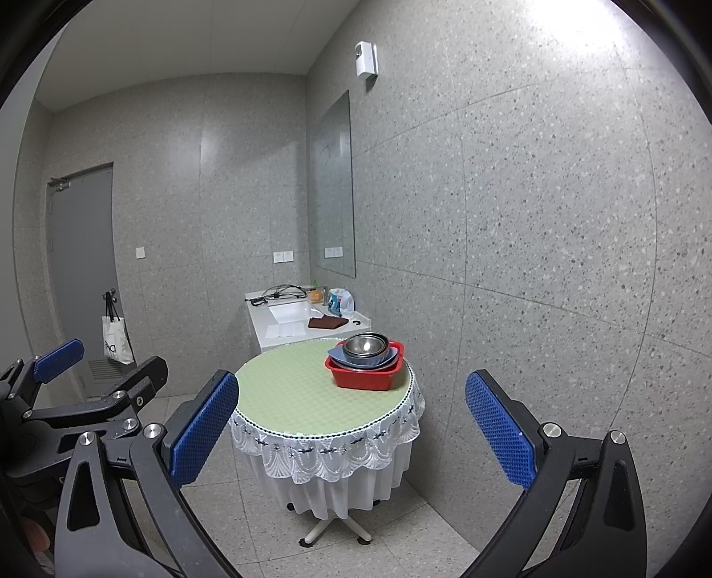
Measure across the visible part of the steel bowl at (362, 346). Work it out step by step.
Physical size ≈ 14.0 cm
Edge pixels: (342, 347), (389, 343)
Size in the image = √((389 − 342)² + (347 − 343)²) = 47 px
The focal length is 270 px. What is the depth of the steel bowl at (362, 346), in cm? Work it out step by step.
Depth = focal length × physical size / size in the image = 270 × 14.0 / 47 = 80.4 cm
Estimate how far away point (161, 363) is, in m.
0.127
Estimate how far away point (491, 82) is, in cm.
54.1
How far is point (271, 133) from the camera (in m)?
2.048
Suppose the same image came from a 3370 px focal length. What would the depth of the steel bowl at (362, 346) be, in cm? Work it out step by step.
Depth = focal length × physical size / size in the image = 3370 × 14.0 / 47 = 1003.8 cm
